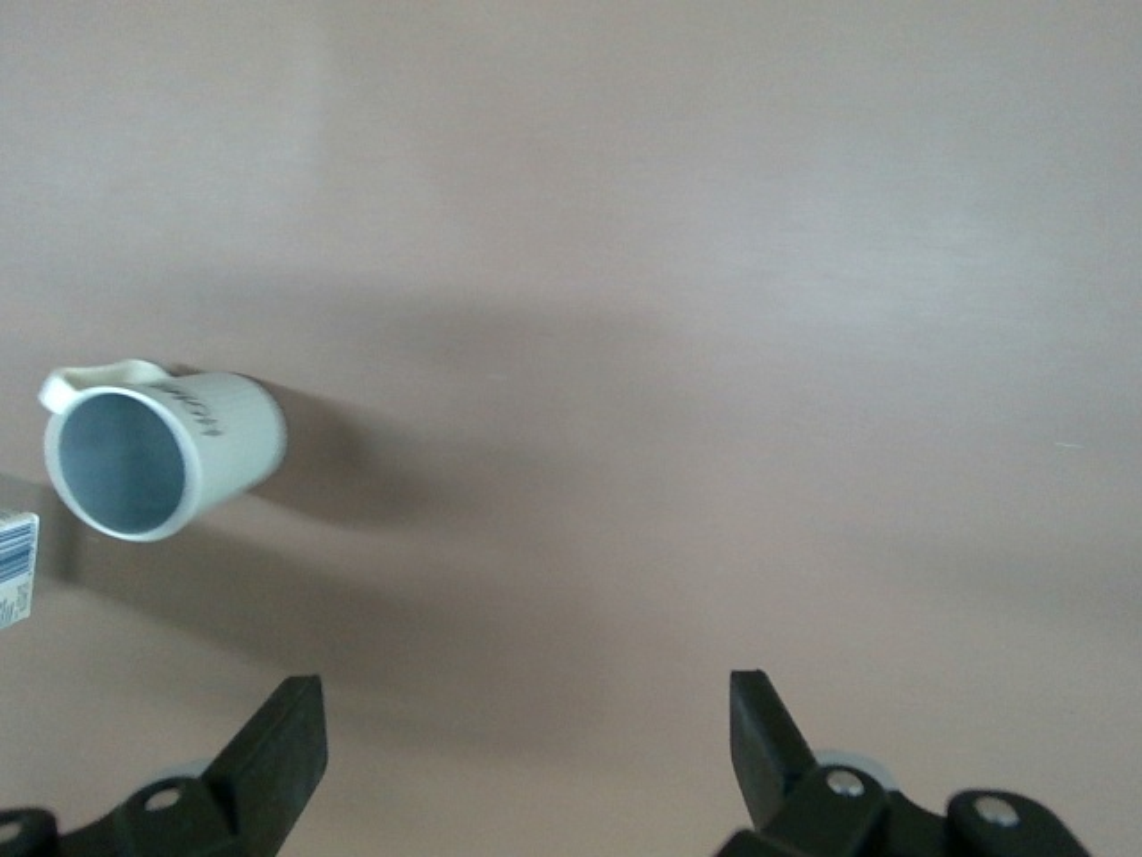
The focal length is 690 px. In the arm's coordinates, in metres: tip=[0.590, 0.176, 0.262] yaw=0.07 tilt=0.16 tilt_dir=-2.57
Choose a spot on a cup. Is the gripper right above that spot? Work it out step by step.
Cup: at (157, 449)
Going straight down, the gripper lands at: (613, 445)
Gap right in the picture ≈ -0.269 m
Gap up in the picture ≈ 0.003 m
Picture right, in the arm's axes = (cos(yaw), sin(yaw)) = (cos(0.07), sin(0.07)) = (0.998, 0.070)
Picture up, in the arm's axes = (-sin(yaw), cos(yaw)) = (-0.070, 0.998)
Move = gap right × picture right + gap up × picture up = -0.269 × (0.998, 0.070) + 0.003 × (-0.070, 0.998) = (-0.269, -0.016) m
New position = tip + move = (0.590, 0.176) + (-0.269, -0.016) = (0.321, 0.160) m
Distance to move = √((-0.269)² + (-0.016)²) = 0.269 m
Lined up (within 0.02 m)? 0.269 ≥ 0.02, so no
